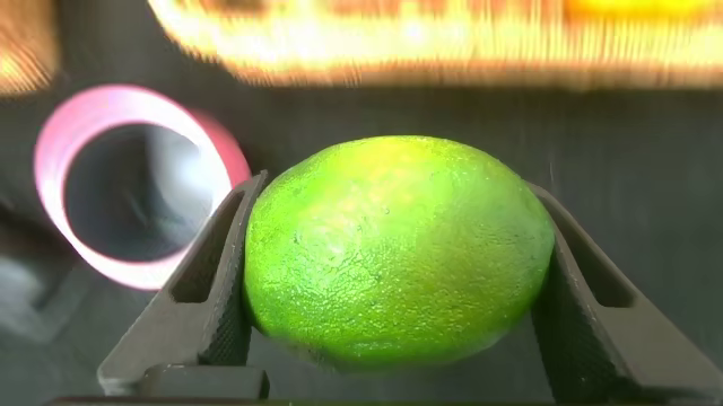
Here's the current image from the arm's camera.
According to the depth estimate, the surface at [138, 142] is 8.5 inches from the camera.
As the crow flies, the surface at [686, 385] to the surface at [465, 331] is 1.5 inches.
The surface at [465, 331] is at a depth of 3.1 inches.
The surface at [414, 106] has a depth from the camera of 8.7 inches.
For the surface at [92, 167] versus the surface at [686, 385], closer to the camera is the surface at [686, 385].
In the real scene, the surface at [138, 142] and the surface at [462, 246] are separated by 8.3 inches, point to point.
